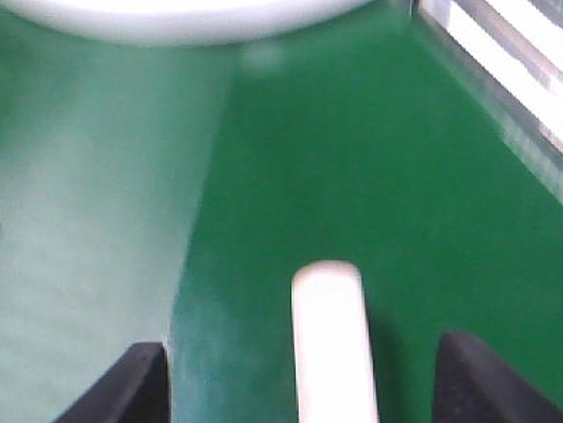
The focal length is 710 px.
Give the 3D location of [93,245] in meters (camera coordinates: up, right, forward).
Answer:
(-0.022, -0.124, 0.469)

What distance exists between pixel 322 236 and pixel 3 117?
0.847ft

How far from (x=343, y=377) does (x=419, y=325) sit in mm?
91

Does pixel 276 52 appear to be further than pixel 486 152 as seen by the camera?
Yes

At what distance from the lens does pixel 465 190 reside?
46.5 cm

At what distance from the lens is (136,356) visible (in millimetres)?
114

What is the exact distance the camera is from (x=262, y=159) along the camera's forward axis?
0.49 metres

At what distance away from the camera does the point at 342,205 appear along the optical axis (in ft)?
1.53

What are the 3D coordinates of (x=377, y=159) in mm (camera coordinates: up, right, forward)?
(36, 66, 484)

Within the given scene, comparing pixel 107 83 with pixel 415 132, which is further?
pixel 107 83

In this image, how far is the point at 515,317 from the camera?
0.42 metres

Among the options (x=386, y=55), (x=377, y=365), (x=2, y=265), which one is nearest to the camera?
(x=377, y=365)

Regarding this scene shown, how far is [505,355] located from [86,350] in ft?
0.82

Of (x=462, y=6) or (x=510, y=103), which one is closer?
(x=510, y=103)

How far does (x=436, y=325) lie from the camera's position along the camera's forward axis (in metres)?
0.42

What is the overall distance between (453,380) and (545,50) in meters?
0.47

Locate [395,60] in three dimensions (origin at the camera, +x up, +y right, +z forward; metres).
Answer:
(0.113, 0.085, 0.526)

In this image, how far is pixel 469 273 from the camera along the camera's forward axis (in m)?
0.43

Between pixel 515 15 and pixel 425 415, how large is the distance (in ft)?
1.04

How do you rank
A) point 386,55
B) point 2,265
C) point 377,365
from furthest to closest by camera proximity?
point 386,55 > point 2,265 > point 377,365

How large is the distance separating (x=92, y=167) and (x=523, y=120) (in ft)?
0.99

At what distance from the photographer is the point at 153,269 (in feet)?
1.50

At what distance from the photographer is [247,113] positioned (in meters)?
0.51
